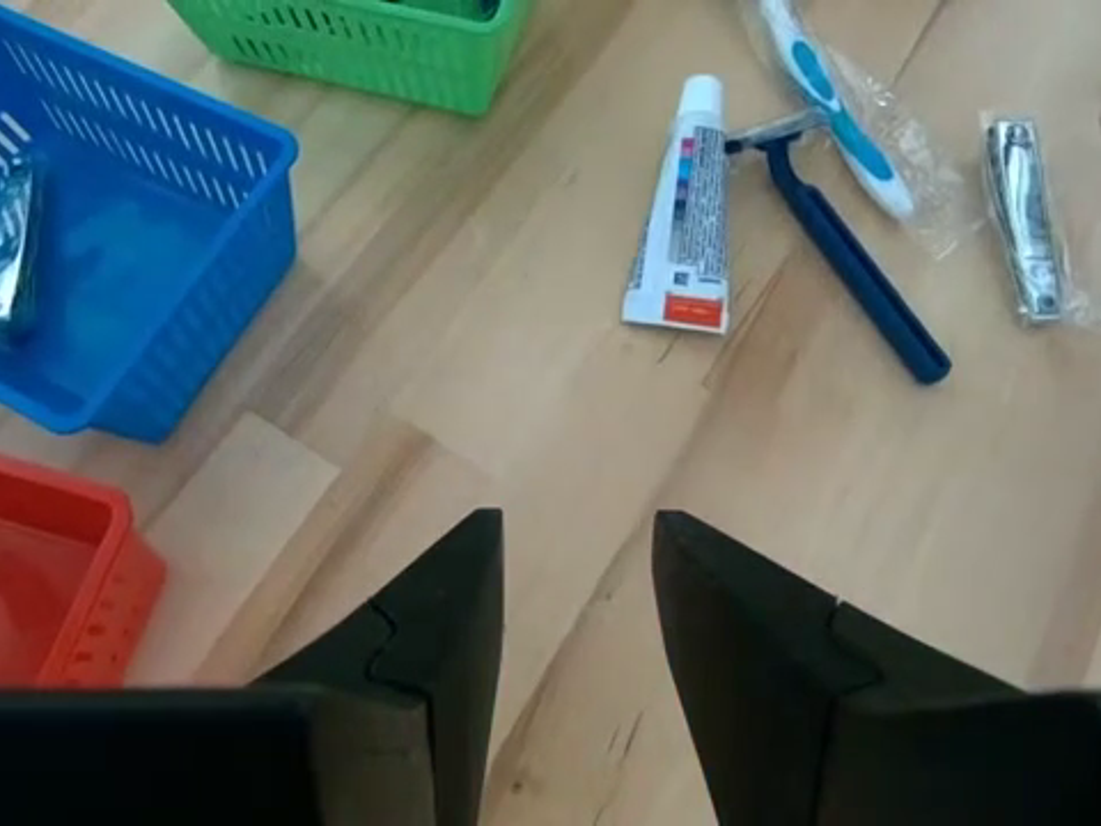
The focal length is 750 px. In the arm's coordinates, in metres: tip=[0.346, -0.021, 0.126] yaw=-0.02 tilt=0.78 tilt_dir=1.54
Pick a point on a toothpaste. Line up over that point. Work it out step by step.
Toothpaste: at (691, 207)
Where the gripper would land: (544, 660)
Error right in the image: about 0.055 m
Error up in the image: about 0.154 m
Image right, in the arm's axes = (cos(yaw), sin(yaw)) = (cos(-0.02), sin(-0.02)) = (1.000, -0.020)
Image up, in the arm's axes = (-sin(yaw), cos(yaw)) = (0.020, 1.000)
Move = error right * image right + error up * image up = 0.055 * (1.000, -0.020) + 0.154 * (0.020, 1.000) = (0.058, 0.153) m
Target = tip + move = (0.346, -0.021) + (0.058, 0.153) = (0.404, 0.132) m
Length of the move = sqrt(0.058^2 + 0.153^2) = 0.164 m
Already lined up (within 0.02 m)? 0.164 >= 0.02, so no
